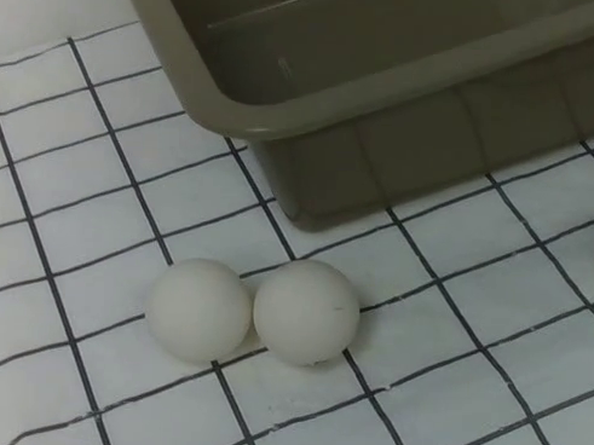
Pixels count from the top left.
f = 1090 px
Operator: Depth check: which is nearer the camera, the surface at [471, 211] or the surface at [265, 27]?
Robot: The surface at [471, 211].
Operator: Okay, the surface at [183, 162] versus the surface at [586, 84]: which one's closer to the camera?
Robot: The surface at [586, 84].
Operator: How much distance separates the camera from the surface at [280, 0]?
Robot: 58.9 centimeters.
Operator: Give me the depth of the surface at [312, 207].
Robot: 45.9 centimeters.
Operator: Give me the depth of the surface at [289, 30].
Robot: 57.5 centimeters.
Operator: Q: distance between the surface at [312, 207] and the surface at [265, 27]?
Robot: 15.5 centimeters.
